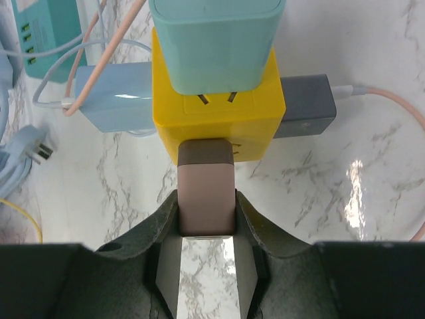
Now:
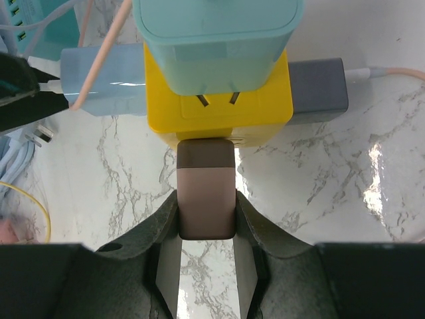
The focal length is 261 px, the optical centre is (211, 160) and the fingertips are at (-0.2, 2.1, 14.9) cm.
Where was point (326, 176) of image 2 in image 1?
[311, 202]
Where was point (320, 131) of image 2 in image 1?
[307, 162]
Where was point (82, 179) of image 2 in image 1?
[80, 196]
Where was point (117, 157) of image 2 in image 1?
[116, 177]
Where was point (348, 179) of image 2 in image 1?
[331, 205]
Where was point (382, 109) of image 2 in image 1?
[359, 145]
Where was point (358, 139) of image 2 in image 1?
[340, 170]
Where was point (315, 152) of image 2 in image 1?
[302, 180]
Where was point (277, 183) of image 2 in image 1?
[268, 206]
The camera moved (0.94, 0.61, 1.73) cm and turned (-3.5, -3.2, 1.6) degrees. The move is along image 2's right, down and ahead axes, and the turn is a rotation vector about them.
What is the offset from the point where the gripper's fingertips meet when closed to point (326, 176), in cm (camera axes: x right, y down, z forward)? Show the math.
Same point in image 1: (311, 202)
Lens distortion: small
With the camera's turn undone = (311, 202) rotated by (3.5, 3.2, -1.6) degrees = (328, 184)
Parallax in y = 184 − 176 = 8 px, too small to triangulate
Depth by eye ≈ 15.9 cm
Right of the camera = (x − centre x) × depth ÷ focal length = (326 − 211) × 15.9 ÷ 261 = 7.0 cm
Down from the camera = (y − centre y) × depth ÷ focal length = (176 − 160) × 15.9 ÷ 261 = 1.0 cm
From the fingertips = (right, down, depth) − fingertips = (7.0, 1.0, 15.9) − (-0.2, 2.1, 14.9) = (7.2, -1.1, 1.0) cm
Would closing now pinch that exact spot? no
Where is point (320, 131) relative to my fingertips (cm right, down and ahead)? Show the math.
Same point in image 1: (307, 162)
Lens distortion: small
With the camera's turn undone = (307, 162) rotated by (3.5, 3.2, -1.6) degrees = (324, 143)
Parallax in y = 143 − 131 = 12 px
Pixels from centre = 143 − 160 = -17 px
Depth = (focal length × move down − pixels from centre × move ahead) ÷ parallax = (261 × 0.61 − (-17) × 1.73) ÷ 12 = (159.21 − (-29.41)) ÷ 12 = 188.62 ÷ 12 = 15.7 cm
Right of the camera = (x − centre x) × depth ÷ focal length = (320 − 211) × 15.7 ÷ 261 = 6.6 cm
Down from the camera = (y − centre y) × depth ÷ focal length = (131 − 160) × 15.7 ÷ 261 = -1.7 cm
From the fingertips = (right, down, depth) − fingertips = (6.6, -1.7, 15.7) − (-0.2, 2.1, 14.9) = (6.8, -3.8, 0.8) cm
Would closing now pinch that exact spot? no
